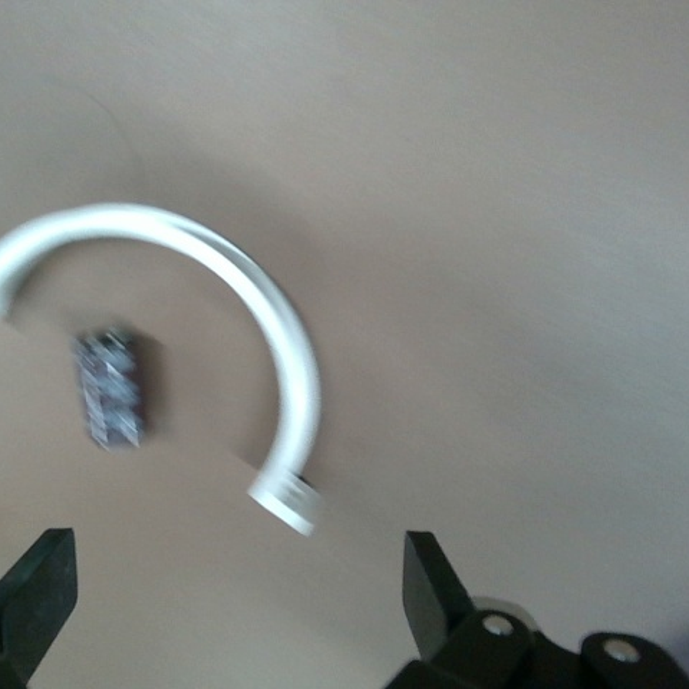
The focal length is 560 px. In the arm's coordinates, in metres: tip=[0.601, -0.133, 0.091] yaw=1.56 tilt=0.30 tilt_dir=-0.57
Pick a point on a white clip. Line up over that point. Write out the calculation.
White clip: at (241, 286)
Where the gripper would land: (279, 436)
Gap right in the picture ≈ -0.014 m
Gap up in the picture ≈ 0.065 m
Picture right, in the arm's axes = (cos(yaw), sin(yaw)) = (cos(1.56), sin(1.56)) = (0.011, 1.000)
Picture up, in the arm's axes = (-sin(yaw), cos(yaw)) = (-1.000, 0.011)
Move = gap right × picture right + gap up × picture up = -0.014 × (0.011, 1.000) + 0.065 × (-1.000, 0.011) = (-0.065, -0.013) m
Target = tip + move = (0.601, -0.133) + (-0.065, -0.013) = (0.536, -0.146) m
Distance to move = √((-0.065)² + (-0.013)²) = 0.066 m
Lined up before the move (within 0.02 m)? 0.066 ≥ 0.02, so no
